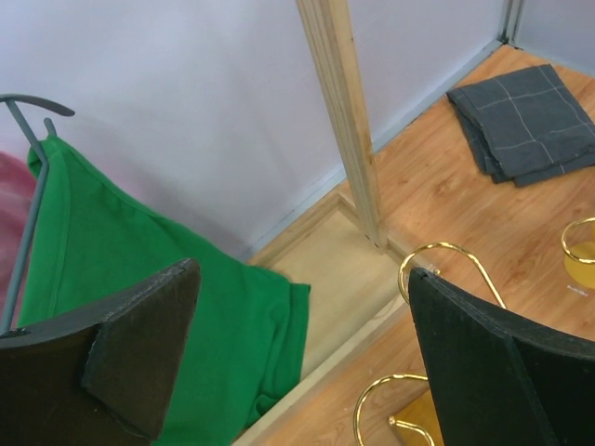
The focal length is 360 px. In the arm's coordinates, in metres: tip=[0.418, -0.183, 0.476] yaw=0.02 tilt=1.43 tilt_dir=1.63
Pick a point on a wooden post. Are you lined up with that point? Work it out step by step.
Wooden post: at (325, 18)
Spot straight below the gripper: (398, 400)
Error right in the picture ≈ 0.009 m (as if seen from straight overhead; perspective puts the point's pixel left of the landing spot)
Error up in the picture ≈ 0.211 m
Picture right, in the arm's axes = (cos(yaw), sin(yaw)) = (cos(0.02), sin(0.02)) = (1.000, 0.020)
Picture up, in the arm's axes = (-sin(yaw), cos(yaw)) = (-0.020, 1.000)
Move = error right × picture right + error up × picture up = 0.009 × (1.000, 0.020) + 0.211 × (-0.020, 1.000) = (0.005, 0.211) m
Goal = tip + move = (0.418, -0.183) + (0.005, 0.211) = (0.423, 0.028) m
Distance to move = √(0.005² + 0.211²) = 0.211 m
Lined up (within 0.02 m)? 0.211 ≥ 0.02, so no
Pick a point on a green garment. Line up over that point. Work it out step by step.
Green garment: at (99, 242)
Spot straight below the gripper: (398, 400)
Error right in the picture ≈ -0.234 m
Error up in the picture ≈ 0.100 m
Picture right, in the arm's axes = (cos(yaw), sin(yaw)) = (cos(0.02), sin(0.02)) = (1.000, 0.020)
Picture up, in the arm's axes = (-sin(yaw), cos(yaw)) = (-0.020, 1.000)
Move = error right × picture right + error up × picture up = -0.234 × (1.000, 0.020) + 0.100 × (-0.020, 1.000) = (-0.236, 0.095) m
Goal = tip + move = (0.418, -0.183) + (-0.236, 0.095) = (0.182, -0.088) m
Distance to move = √((-0.236)² + 0.095²) = 0.254 m
Lined up to begin with (within 0.02 m)? 0.254 ≥ 0.02, so no
